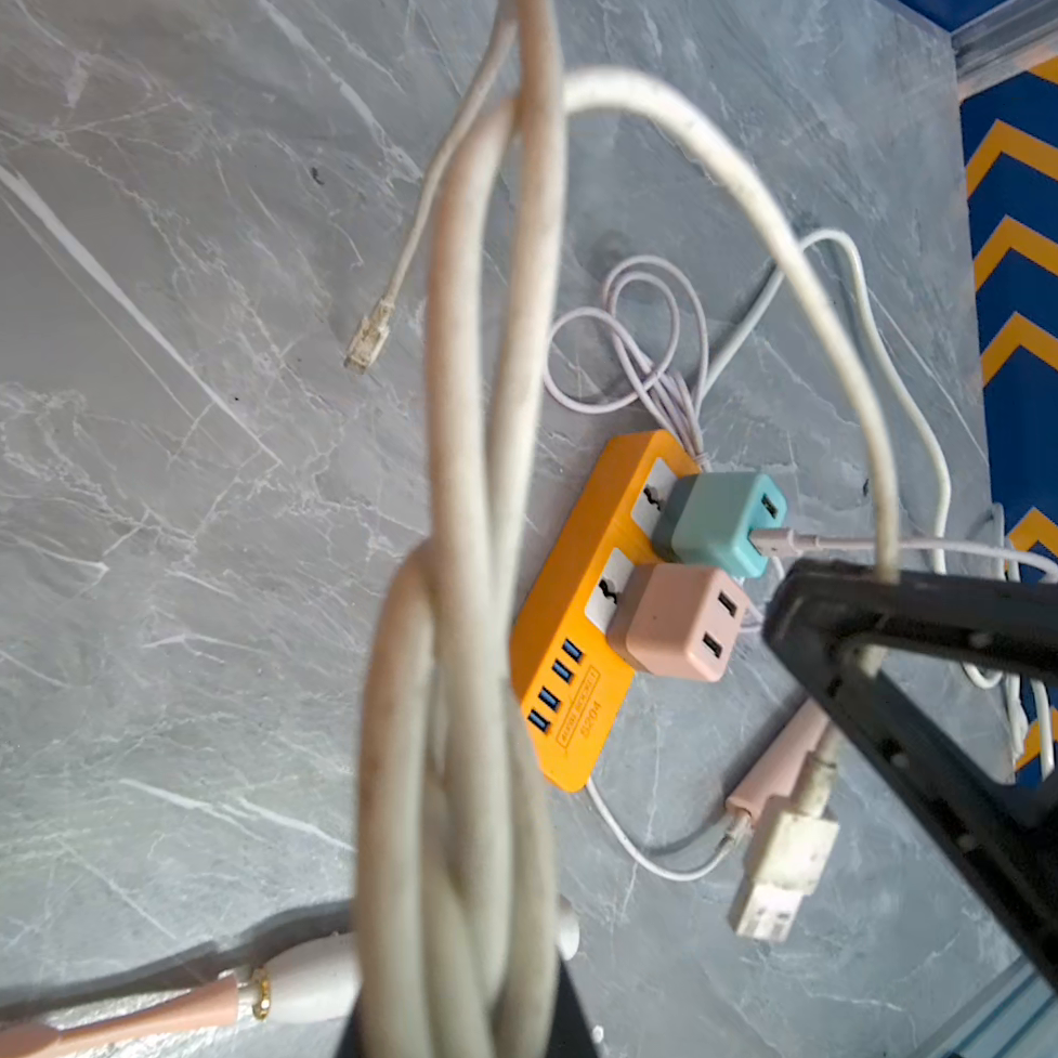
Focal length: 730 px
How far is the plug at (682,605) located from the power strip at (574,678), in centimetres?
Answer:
5.4 centimetres
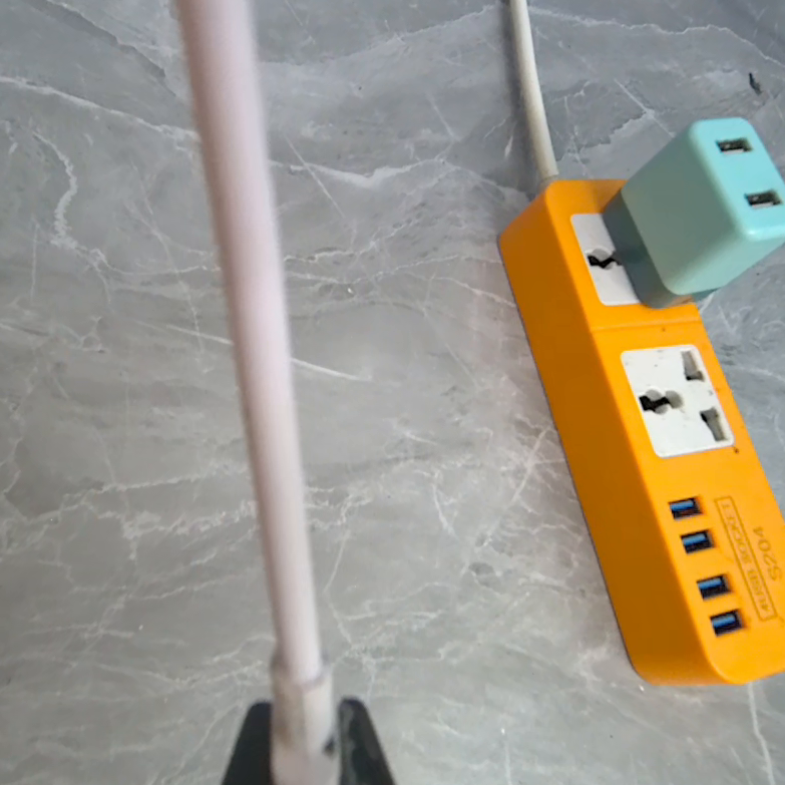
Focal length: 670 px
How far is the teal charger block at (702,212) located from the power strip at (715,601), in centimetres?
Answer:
10.8 centimetres
